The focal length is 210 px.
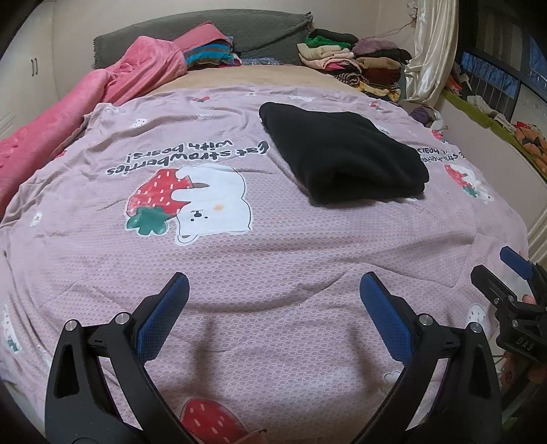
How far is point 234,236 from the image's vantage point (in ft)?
0.600

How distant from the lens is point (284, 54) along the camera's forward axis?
1.563 m

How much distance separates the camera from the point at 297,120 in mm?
284

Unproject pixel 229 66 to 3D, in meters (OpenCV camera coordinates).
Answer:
(-0.333, -1.162, 1.292)

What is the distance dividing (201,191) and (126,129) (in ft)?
0.859

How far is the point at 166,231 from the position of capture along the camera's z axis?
19.2 centimetres

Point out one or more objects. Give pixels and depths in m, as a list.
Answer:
- bedspread (274, 256): 0.174 m

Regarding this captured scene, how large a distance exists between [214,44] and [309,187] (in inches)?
65.73

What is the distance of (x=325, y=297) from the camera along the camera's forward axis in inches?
6.09

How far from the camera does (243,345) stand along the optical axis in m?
0.127

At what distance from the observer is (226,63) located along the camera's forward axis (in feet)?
4.203

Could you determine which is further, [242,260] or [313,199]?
[313,199]

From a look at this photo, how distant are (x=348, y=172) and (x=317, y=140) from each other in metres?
0.054

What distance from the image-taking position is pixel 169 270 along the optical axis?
0.156 m

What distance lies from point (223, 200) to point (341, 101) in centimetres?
60.8

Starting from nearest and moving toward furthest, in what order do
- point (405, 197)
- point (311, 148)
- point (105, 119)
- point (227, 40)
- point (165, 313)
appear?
point (165, 313) → point (311, 148) → point (405, 197) → point (105, 119) → point (227, 40)

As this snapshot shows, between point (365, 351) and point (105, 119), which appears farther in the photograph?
point (105, 119)

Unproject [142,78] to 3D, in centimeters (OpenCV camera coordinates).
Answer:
(-62.8, -66.7, 69.4)
